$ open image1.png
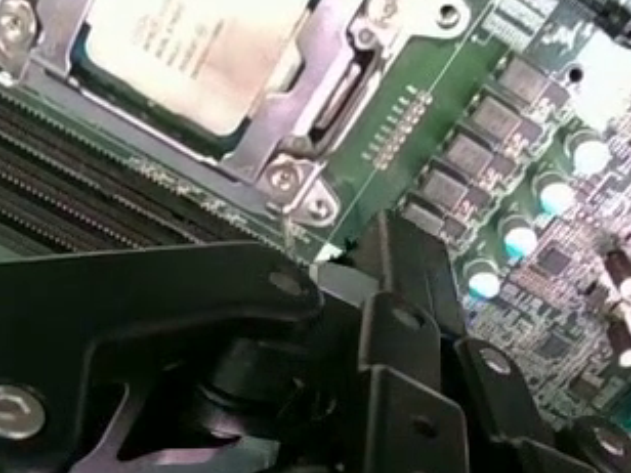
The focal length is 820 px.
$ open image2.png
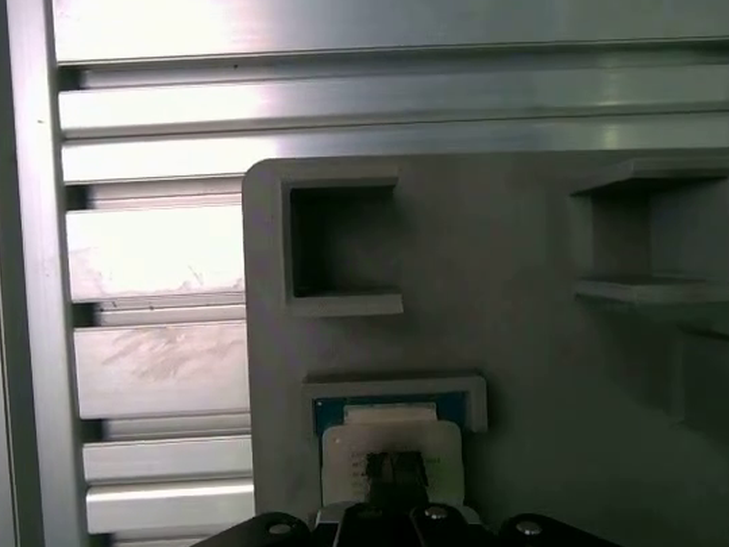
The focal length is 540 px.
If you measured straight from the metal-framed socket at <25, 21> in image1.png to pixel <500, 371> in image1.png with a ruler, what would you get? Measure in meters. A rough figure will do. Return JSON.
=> {"value_m": 0.13}
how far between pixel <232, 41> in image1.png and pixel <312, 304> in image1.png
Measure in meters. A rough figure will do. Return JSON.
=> {"value_m": 0.09}
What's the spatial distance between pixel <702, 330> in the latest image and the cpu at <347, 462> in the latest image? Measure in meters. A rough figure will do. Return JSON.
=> {"value_m": 0.13}
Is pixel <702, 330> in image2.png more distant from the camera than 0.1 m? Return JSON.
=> {"value": true}
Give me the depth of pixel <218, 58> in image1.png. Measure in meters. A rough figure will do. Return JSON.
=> {"value_m": 0.19}
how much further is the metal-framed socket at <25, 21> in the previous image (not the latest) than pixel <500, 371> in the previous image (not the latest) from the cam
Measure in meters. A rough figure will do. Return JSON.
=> {"value_m": 0.06}
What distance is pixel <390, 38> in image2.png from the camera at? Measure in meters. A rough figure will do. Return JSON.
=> {"value_m": 0.18}
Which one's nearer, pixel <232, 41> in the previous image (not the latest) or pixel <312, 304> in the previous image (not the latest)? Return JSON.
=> {"value": "pixel <312, 304> in the previous image (not the latest)"}
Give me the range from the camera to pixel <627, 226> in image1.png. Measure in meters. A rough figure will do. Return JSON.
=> {"value_m": 0.20}
